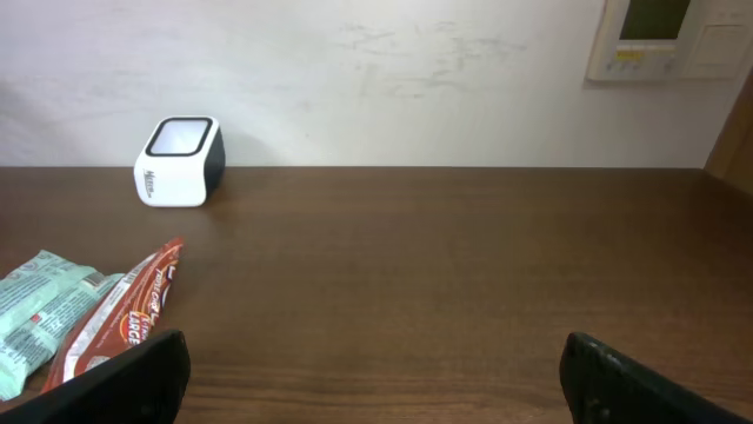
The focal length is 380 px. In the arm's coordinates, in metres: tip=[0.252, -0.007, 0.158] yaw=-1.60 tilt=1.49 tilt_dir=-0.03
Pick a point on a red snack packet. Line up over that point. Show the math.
Red snack packet: pixel (115, 325)
Where the gripper would land: below the picture
Gap right in the picture ≈ -0.203 m
Gap up in the picture ≈ 0.151 m
Picture right, in the arm's axes = (cos(yaw), sin(yaw)) = (cos(-1.60), sin(-1.60)) = (-0.029, -1.000)
Picture up, in the arm's axes = (-sin(yaw), cos(yaw)) = (1.000, -0.029)
Move = gap right * picture right + gap up * picture up = -0.203 * (-0.029, -1.000) + 0.151 * (1.000, -0.029) = (0.157, 0.199) m
New position = tip + move = (0.252, -0.007) + (0.157, 0.199) = (0.409, 0.192) m
Distance to move = sqrt(0.157^2 + 0.199^2) = 0.253 m
Lined up to begin with (within 0.02 m)? 0.253 >= 0.02, so no
